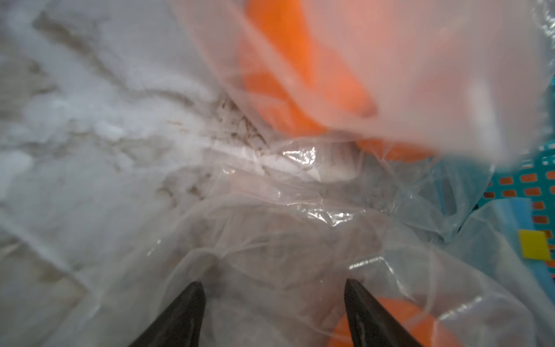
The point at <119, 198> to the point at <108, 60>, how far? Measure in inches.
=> 2.4 inches
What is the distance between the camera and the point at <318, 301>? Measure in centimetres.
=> 12.2 centimetres
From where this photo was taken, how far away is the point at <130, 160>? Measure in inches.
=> 3.5 inches
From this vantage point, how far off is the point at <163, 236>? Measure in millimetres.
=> 92 millimetres
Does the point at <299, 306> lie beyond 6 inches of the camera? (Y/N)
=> N
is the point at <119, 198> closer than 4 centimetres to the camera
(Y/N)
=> N
